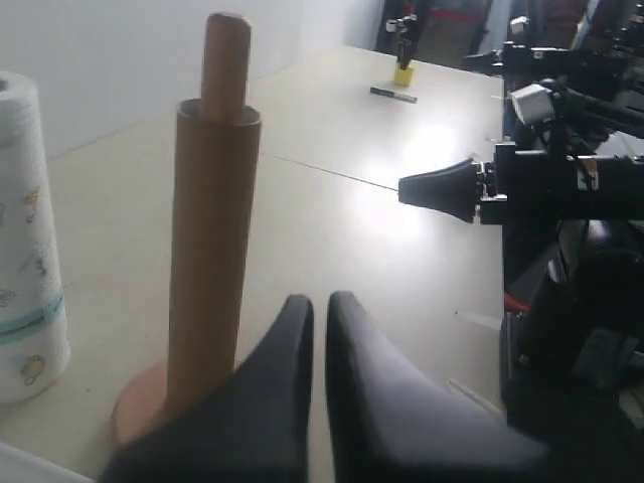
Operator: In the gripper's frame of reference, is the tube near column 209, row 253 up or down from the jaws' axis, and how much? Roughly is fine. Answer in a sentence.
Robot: Go 54 mm down.
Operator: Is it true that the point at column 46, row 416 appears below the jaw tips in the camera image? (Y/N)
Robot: Y.
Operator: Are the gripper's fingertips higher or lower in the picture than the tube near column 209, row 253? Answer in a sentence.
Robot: The gripper's fingertips are lower in the picture.
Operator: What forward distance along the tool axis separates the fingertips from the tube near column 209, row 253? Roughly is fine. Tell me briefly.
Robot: About 175 mm.
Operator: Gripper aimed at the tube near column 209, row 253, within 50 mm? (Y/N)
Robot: N.
